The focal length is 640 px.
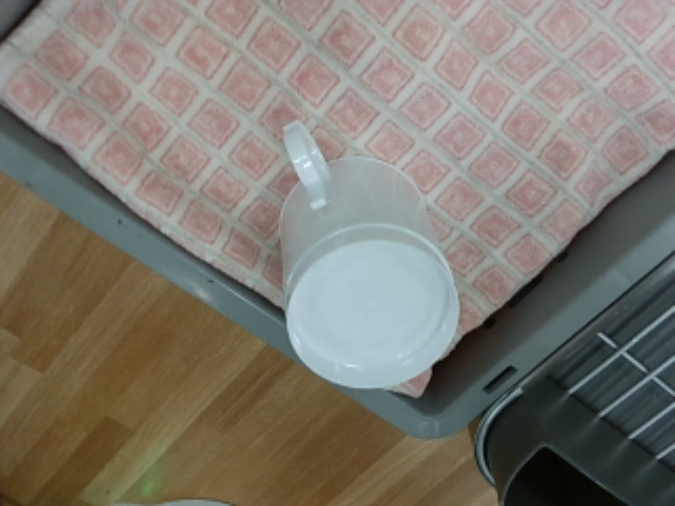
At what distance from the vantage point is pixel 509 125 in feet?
0.97

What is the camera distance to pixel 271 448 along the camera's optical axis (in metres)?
0.50

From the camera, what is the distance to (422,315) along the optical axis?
24.6 centimetres

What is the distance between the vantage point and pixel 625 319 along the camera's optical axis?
41.1cm

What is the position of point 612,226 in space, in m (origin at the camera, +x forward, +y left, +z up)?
(0.310, -0.126, 0.012)

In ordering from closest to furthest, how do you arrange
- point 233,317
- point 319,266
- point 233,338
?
point 319,266 → point 233,317 → point 233,338

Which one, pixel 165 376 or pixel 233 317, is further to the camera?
pixel 165 376

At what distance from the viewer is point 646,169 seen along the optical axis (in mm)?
302

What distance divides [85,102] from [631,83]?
23.6 centimetres

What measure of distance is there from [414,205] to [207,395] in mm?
273

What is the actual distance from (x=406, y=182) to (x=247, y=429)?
10.96 inches

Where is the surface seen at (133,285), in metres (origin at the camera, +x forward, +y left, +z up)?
(0.436, 0.144, -0.023)

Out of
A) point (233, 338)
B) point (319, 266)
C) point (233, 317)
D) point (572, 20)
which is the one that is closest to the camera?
point (319, 266)

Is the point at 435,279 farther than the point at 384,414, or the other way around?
the point at 384,414

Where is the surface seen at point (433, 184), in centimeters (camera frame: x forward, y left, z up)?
(30.5, -4.0, 3.2)

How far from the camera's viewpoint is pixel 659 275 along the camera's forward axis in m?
0.30

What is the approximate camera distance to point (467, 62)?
28.2 centimetres

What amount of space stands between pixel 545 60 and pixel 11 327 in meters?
0.39

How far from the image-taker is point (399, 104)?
28.3cm

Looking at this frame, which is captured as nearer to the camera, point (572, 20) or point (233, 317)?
point (572, 20)

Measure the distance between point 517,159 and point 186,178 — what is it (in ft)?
0.50

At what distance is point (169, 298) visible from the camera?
0.44m

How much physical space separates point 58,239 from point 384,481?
308mm
